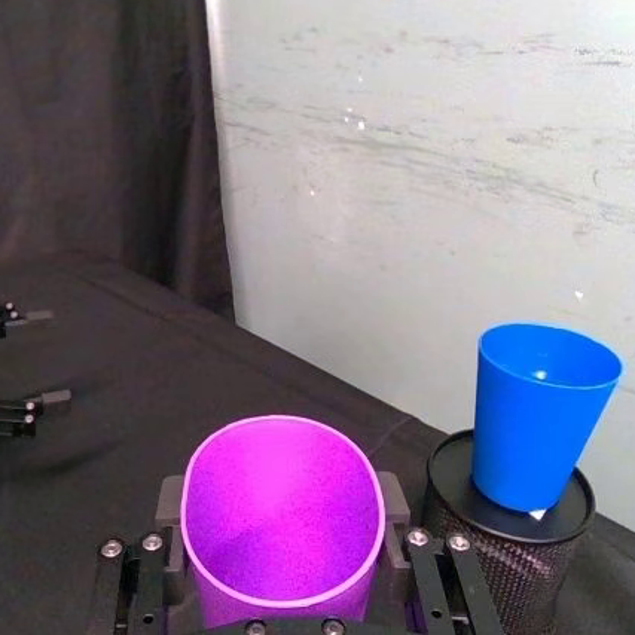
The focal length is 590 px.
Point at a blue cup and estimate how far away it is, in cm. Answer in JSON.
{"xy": [524, 356], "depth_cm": 31.1}
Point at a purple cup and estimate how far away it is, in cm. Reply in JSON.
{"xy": [283, 498], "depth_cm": 16.9}
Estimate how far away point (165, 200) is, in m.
0.986
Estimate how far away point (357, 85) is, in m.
0.777
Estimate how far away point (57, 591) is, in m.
0.367
